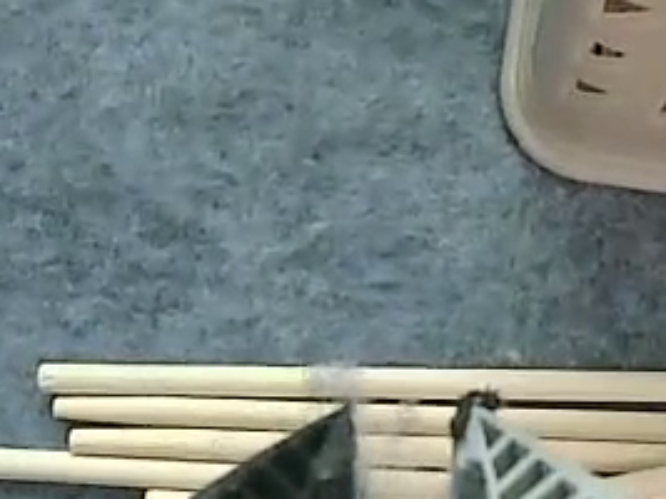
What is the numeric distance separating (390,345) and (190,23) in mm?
79

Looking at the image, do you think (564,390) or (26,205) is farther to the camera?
(26,205)

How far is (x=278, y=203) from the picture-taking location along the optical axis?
22.3cm

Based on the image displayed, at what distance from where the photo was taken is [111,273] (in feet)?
0.724

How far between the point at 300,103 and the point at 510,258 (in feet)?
0.173

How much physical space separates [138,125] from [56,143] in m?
0.017

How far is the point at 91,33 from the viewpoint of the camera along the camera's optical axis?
0.235 m

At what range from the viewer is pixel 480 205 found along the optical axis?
0.221 m

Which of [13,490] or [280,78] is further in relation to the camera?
[280,78]

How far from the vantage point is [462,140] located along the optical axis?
225 mm

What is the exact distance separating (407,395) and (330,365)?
1.7 cm

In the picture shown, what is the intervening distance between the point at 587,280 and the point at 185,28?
0.096 meters

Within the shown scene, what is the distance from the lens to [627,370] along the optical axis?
210 millimetres

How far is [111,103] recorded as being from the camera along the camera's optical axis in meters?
0.231

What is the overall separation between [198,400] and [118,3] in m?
0.086

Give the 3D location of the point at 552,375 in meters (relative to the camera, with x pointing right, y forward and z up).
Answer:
(0.040, 0.205, -0.023)

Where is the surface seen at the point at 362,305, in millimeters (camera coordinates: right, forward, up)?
(6, 216, -11)

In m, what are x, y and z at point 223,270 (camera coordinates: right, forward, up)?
(-0.021, 0.220, -0.004)

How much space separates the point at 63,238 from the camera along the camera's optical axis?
0.223m

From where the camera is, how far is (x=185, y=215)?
223 millimetres
